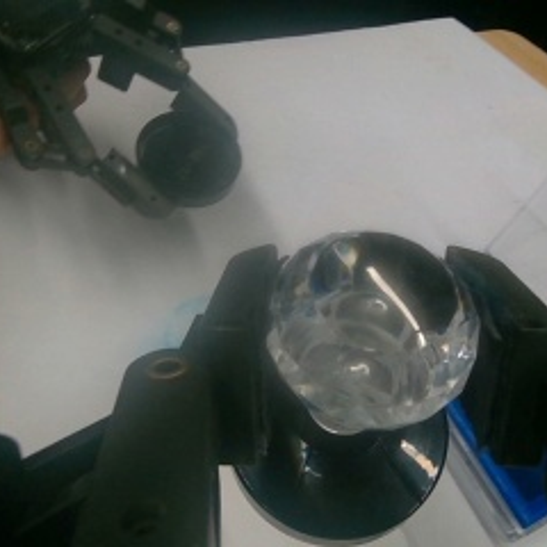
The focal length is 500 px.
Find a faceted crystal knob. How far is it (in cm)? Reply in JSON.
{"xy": [372, 336], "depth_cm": 8.2}
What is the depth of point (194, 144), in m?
0.254
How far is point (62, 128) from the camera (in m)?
0.232
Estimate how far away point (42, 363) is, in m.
0.240
